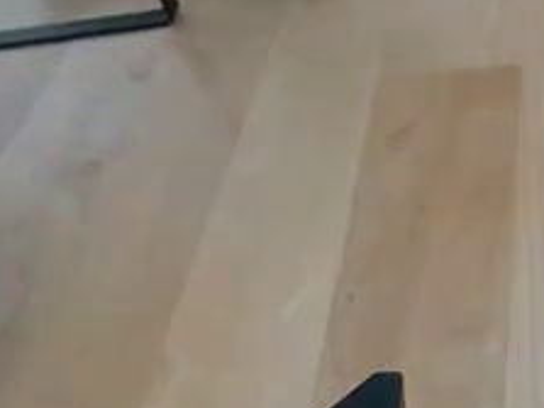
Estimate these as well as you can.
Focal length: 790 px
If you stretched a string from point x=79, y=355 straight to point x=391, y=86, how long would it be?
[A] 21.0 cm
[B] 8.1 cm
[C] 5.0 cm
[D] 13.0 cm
D
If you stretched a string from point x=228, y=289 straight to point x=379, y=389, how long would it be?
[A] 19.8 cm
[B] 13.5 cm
B
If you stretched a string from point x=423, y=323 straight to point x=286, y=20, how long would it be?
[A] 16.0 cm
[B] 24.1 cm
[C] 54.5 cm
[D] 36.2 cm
A
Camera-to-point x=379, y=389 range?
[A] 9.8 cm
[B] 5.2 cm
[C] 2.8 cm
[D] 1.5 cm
A
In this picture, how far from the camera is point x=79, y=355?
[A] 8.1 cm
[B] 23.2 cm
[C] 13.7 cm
B
